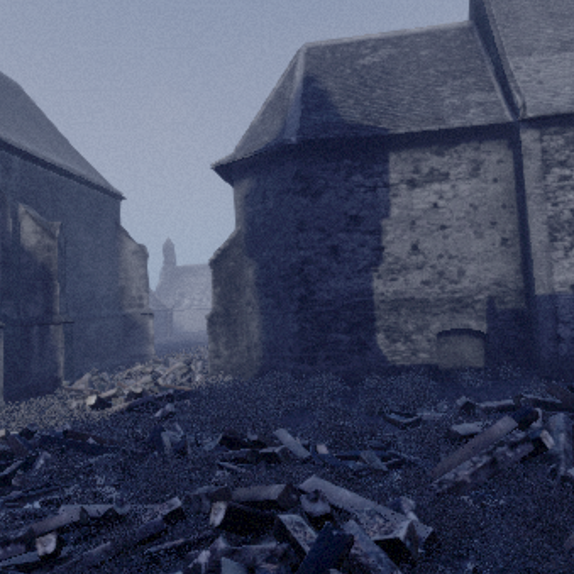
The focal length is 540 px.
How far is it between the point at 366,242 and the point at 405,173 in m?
2.27

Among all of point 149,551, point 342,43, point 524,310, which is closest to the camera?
point 149,551

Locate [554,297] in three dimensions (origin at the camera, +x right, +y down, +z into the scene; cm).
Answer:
(693, 24, 1430)

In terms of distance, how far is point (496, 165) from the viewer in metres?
15.2

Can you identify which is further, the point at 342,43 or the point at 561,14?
the point at 342,43

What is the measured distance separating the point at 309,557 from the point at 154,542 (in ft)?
6.68

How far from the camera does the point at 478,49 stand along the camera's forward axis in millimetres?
17376

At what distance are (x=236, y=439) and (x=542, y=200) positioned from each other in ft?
35.2

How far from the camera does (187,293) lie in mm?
71457

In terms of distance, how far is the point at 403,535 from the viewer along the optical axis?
4.18 meters

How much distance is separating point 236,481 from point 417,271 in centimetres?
1041

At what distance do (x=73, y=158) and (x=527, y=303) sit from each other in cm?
1753

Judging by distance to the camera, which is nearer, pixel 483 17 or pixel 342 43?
pixel 483 17

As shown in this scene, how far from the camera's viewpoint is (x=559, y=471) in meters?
6.53

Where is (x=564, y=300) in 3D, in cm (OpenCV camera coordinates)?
(717, 33, 1426)

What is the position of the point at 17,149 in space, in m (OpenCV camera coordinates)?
(-8.27, -4.22, 16.23)

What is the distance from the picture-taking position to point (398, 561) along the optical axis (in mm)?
4209

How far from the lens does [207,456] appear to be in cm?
820

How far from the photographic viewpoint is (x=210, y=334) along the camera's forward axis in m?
17.7

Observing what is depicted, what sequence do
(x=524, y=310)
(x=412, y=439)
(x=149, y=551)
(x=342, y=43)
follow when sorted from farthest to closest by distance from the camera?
(x=342, y=43), (x=524, y=310), (x=412, y=439), (x=149, y=551)

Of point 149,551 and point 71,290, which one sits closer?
point 149,551

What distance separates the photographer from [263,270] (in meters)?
17.2

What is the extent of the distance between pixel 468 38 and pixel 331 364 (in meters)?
11.8
